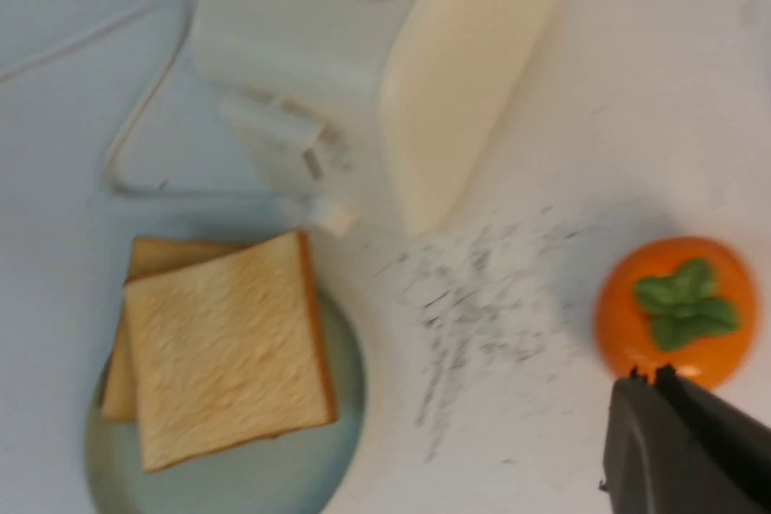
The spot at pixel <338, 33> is 18 centimetres above the table.
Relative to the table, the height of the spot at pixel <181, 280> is 7 centimetres.
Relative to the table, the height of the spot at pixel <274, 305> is 6 centimetres.
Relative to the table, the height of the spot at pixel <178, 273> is 7 centimetres.
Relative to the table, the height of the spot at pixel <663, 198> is 0 centimetres.
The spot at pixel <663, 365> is 5 centimetres above the table.
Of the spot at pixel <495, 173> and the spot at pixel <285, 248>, the spot at pixel <285, 248> is higher.
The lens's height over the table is 39 centimetres.
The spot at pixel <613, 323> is 4 centimetres above the table.
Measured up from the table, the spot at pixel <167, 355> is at 6 centimetres.
